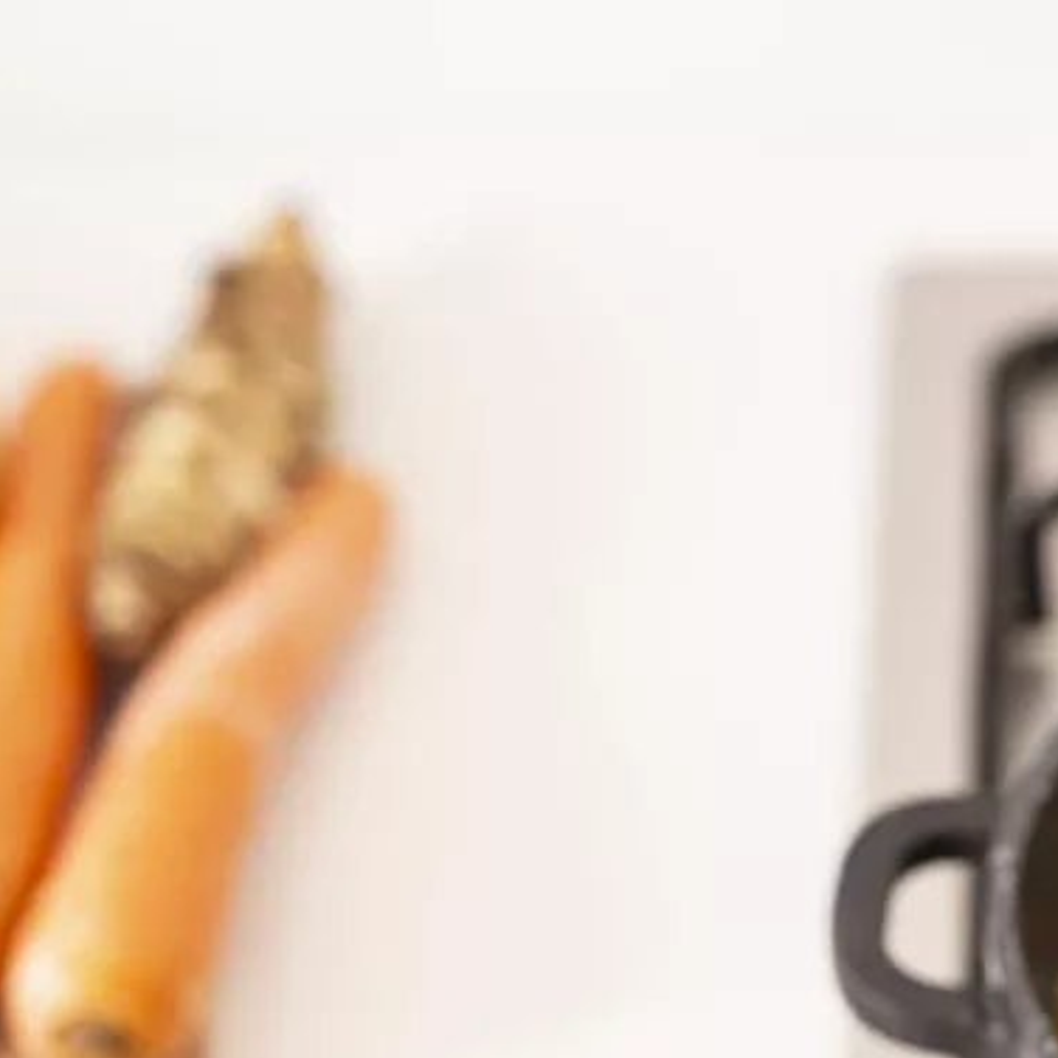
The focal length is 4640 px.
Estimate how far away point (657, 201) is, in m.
1.233
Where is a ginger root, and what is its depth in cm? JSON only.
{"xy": [212, 445], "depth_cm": 111.0}
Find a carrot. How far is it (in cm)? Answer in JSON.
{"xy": [184, 800], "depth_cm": 104.5}
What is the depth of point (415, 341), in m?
1.196
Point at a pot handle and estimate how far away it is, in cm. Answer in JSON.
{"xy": [870, 913], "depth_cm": 92.0}
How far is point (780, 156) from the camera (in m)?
1.245
